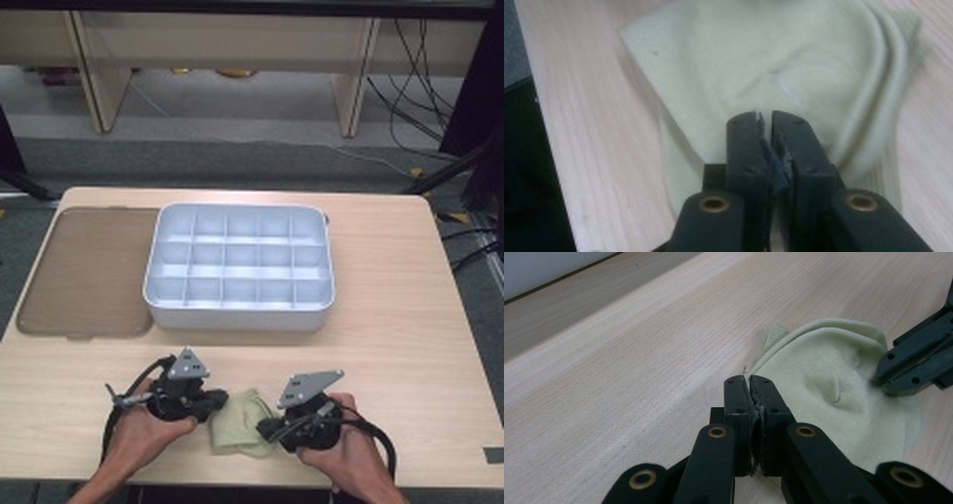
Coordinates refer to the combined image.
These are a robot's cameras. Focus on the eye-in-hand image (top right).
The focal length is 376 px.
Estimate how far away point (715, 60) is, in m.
0.130
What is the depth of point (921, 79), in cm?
12.8
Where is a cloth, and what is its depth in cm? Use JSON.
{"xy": [771, 47], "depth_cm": 12.9}
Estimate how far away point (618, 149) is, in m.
0.138
